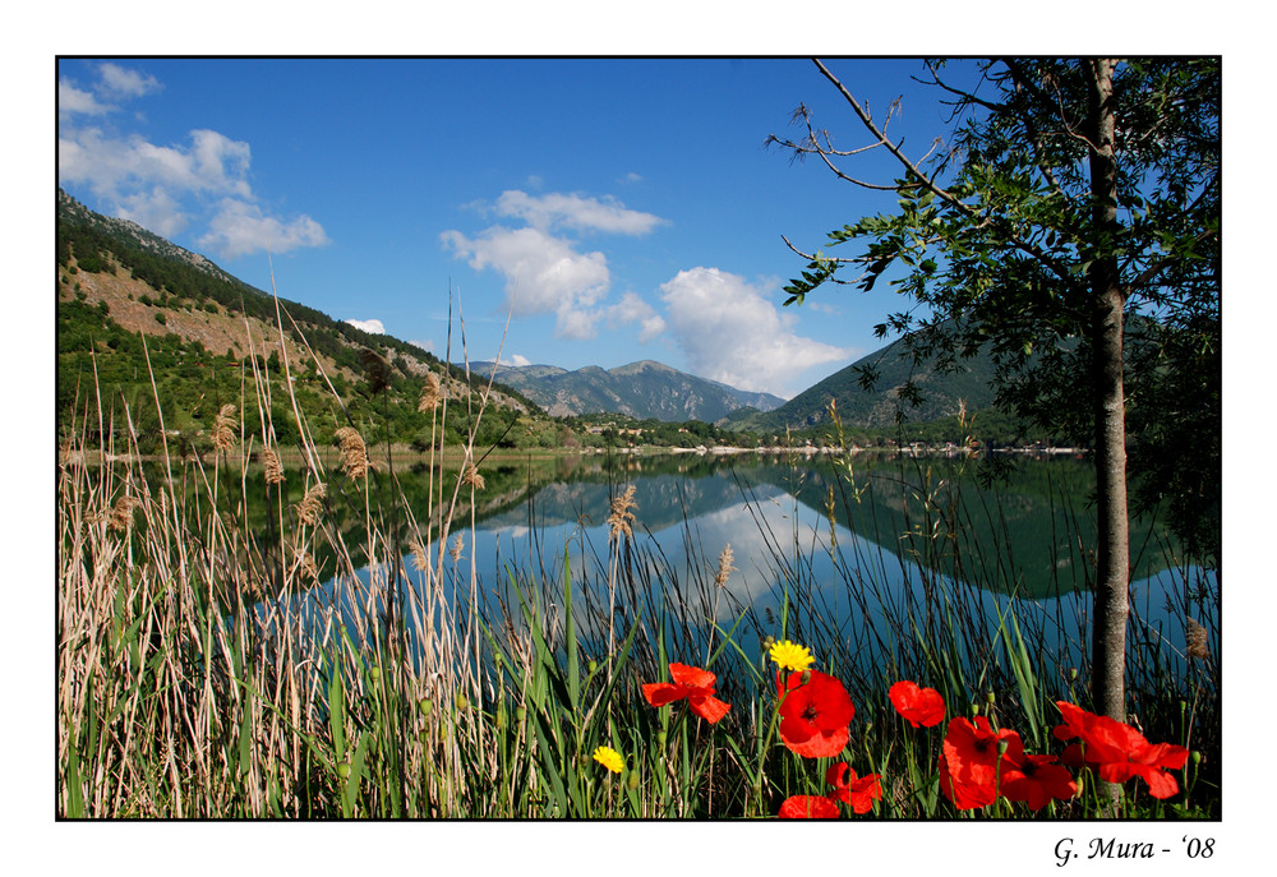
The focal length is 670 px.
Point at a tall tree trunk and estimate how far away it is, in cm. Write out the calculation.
Position in the image: (1107, 411)
Edges: (1102, 59), (1112, 718)
Size in pixels = sqrt((1112 - 1102)^2 + (718 - 59)^2) = 659 px
Physical size ≈ 270.0 cm
Distance from the camera = focal length * physical size / size in pixels = 670 * 270.0 / 659 = 274.5 cm
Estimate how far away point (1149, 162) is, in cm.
313.5
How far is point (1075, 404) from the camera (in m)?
3.924
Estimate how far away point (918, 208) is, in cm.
234.2
